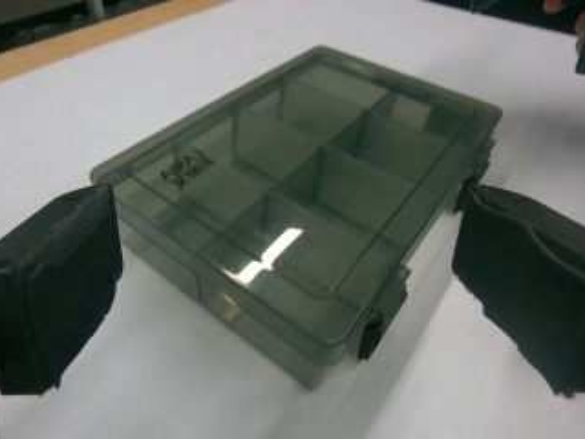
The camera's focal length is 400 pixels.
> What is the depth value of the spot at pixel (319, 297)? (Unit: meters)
0.143 m
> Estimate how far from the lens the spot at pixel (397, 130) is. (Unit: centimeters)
23.8 cm
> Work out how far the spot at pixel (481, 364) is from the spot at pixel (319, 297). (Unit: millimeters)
91 mm
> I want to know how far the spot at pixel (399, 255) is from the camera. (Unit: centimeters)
16.1 cm
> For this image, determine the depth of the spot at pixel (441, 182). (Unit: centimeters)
19.7 cm
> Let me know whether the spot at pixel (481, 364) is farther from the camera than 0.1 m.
yes
